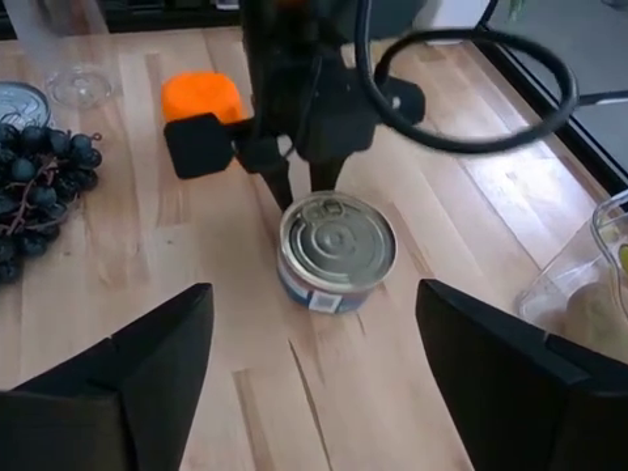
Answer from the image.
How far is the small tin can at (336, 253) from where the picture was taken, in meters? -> 0.281
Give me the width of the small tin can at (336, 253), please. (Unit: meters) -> 0.076
